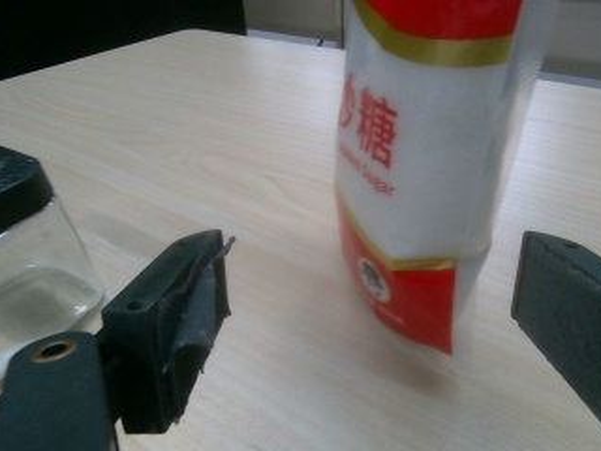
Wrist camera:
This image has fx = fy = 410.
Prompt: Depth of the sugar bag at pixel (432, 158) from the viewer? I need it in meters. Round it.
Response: 0.13 meters

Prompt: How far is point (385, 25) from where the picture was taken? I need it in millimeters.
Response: 119 millimeters

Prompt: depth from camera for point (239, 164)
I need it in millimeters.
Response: 346 millimeters

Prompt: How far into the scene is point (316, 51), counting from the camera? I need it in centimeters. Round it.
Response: 60 centimeters

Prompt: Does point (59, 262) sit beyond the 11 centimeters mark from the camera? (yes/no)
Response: Yes

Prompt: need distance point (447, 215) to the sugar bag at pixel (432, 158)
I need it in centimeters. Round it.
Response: 2 centimeters

